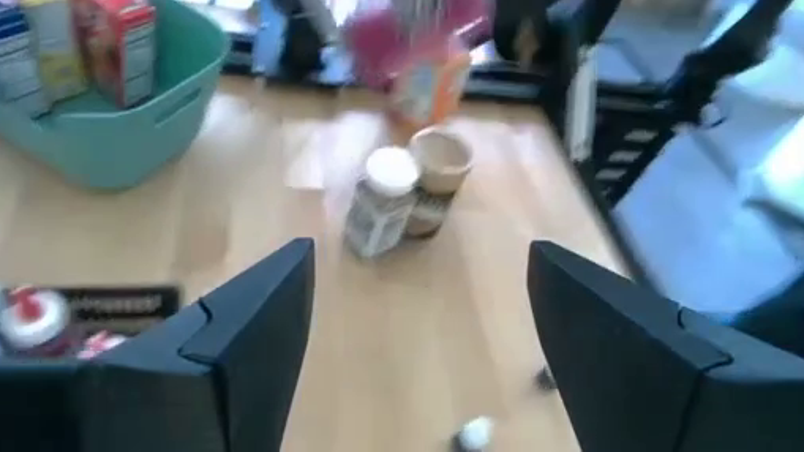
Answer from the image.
what's the forward distance to the seasoning jar at (384, 192) from the fingertips along the gripper's axis
Give it in m. 0.304 metres.
